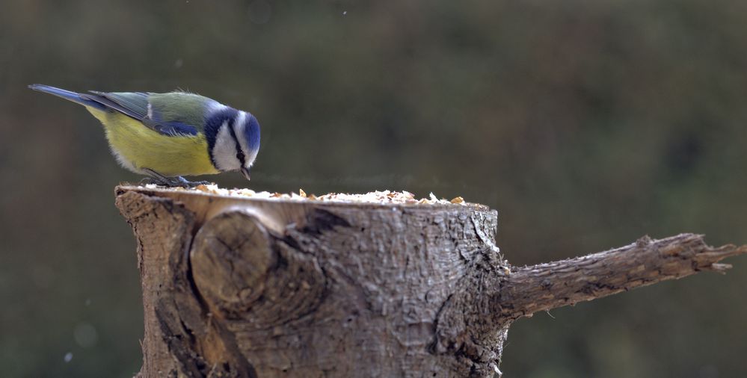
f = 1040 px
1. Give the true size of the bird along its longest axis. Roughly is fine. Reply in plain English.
It's about 4 inches long.
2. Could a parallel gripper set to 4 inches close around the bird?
yes
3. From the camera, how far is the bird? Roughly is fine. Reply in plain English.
That's 19 inches.
